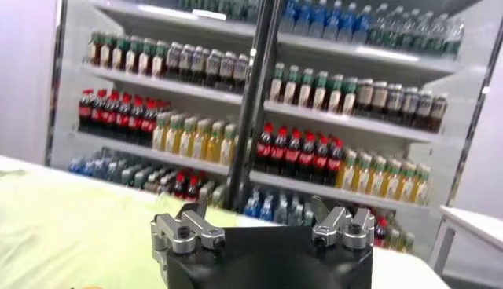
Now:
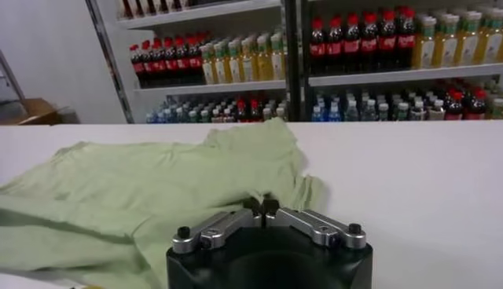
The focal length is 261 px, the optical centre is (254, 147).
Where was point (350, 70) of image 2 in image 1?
[286, 174]
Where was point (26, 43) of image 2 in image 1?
out of view
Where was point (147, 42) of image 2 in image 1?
[104, 90]
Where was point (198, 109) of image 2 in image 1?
[133, 170]
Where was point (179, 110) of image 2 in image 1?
[112, 165]
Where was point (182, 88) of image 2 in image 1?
[124, 145]
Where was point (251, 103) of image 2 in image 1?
[190, 179]
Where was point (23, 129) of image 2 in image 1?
out of view
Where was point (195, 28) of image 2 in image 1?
[158, 96]
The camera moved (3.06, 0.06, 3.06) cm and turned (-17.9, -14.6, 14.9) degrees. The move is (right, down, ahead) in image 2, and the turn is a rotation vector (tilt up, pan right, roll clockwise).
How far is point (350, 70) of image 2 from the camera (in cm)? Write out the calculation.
In image 1: (286, 174)
Lens distortion: small
Corrected for the turn = (286, 174) rotated by (17.9, 14.6, -14.9) degrees = (354, 72)
Disparity in x = 354 − 350 = 4 px, too small to triangulate
Depth ≈ 118.2 cm
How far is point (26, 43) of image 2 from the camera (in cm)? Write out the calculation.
In image 1: out of view, so can't triangulate
Depth ≈ 233.5 cm
